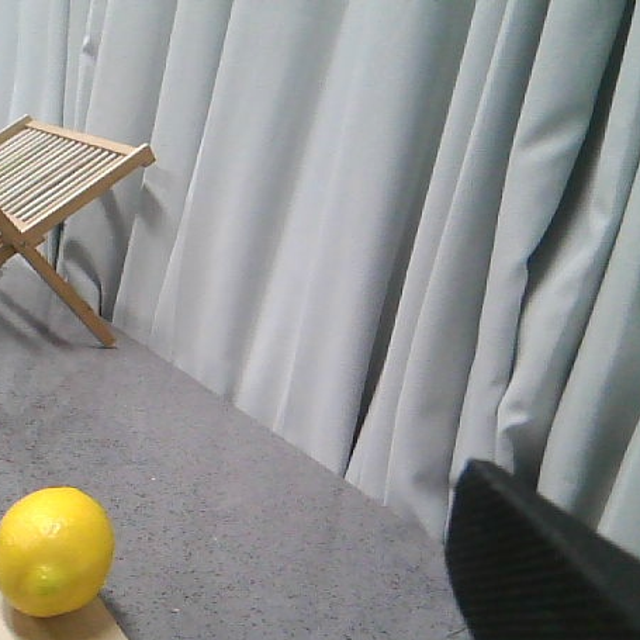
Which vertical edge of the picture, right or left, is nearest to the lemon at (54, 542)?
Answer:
Left.
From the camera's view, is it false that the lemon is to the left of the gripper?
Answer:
No.
